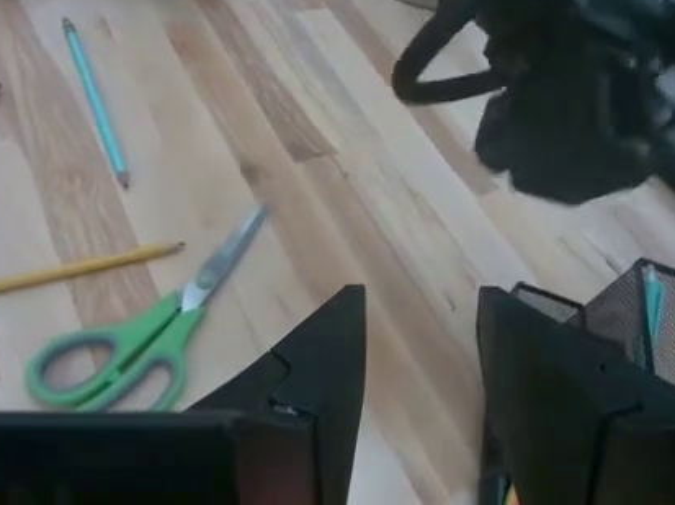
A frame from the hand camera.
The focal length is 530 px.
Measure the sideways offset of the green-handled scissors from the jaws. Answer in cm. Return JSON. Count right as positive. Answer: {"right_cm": -14.3}
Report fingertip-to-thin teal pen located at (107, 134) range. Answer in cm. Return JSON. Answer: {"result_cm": 35.8}
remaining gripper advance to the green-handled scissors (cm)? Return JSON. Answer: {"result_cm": 16.9}
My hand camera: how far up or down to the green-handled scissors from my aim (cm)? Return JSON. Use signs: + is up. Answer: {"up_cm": -12.3}
